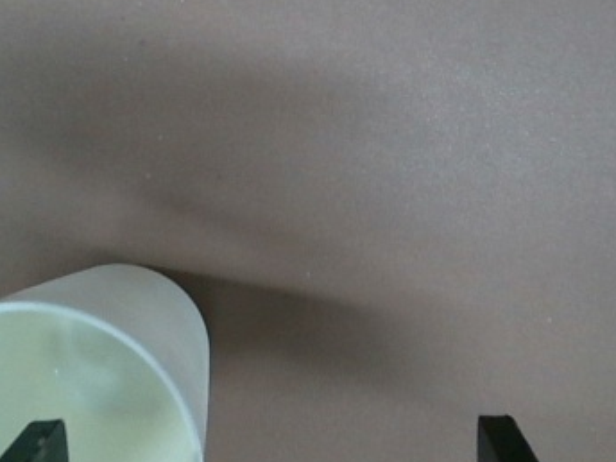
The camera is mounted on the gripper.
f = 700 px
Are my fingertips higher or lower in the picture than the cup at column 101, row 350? Lower.
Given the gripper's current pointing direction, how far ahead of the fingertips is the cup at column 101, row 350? Approximately 2.4 inches.
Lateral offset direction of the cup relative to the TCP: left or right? Left.
